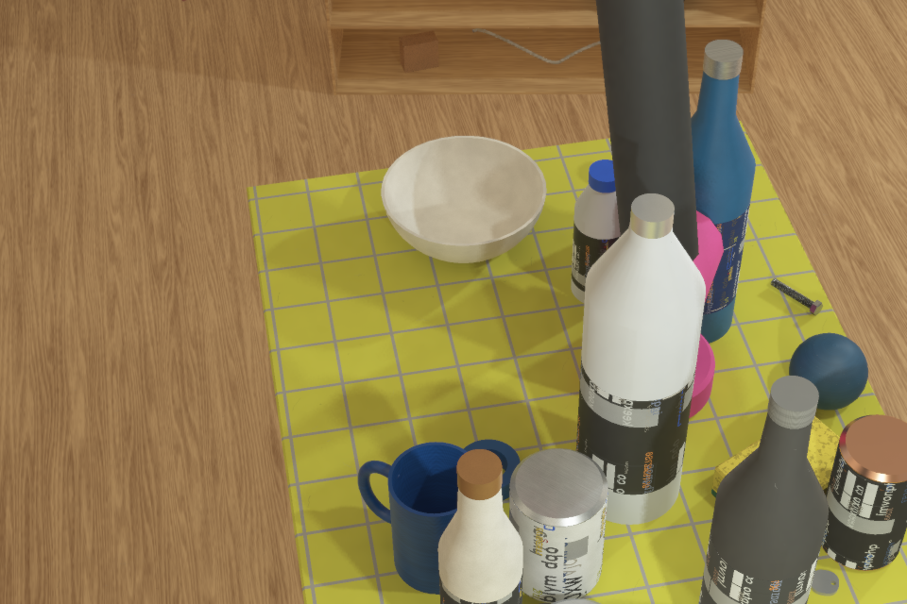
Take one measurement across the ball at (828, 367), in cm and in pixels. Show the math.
Real size ≈ 6.4 cm
Endpoints: (806, 340), (855, 398)
Size in the image = sqrt((855 - 806)^2 + (398 - 340)^2) = 76 px
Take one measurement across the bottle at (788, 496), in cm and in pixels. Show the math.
Real size ≈ 7.2 cm
Endpoints: (720, 485), (828, 503)
Size in the image = sqrt((828 - 720)^2 + (503 - 485)^2) = 109 px
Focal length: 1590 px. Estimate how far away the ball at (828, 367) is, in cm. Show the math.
Distance from the camera = focal length * real size / size in the image = 1590 * 6.4 / 76 = 133.9 cm
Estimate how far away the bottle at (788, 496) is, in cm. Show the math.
Distance from the camera = focal length * real size / size in the image = 1590 * 7.2 / 109 = 105.0 cm
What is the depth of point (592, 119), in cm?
301.5
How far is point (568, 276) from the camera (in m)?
1.502
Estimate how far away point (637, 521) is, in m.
1.297
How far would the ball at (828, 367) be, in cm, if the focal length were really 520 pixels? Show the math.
Distance from the camera = focal length * real size / size in the image = 520 * 6.4 / 76 = 43.8 cm
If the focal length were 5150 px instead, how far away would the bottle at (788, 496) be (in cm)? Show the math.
Distance from the camera = focal length * real size / size in the image = 5150 * 7.2 / 109 = 340.2 cm
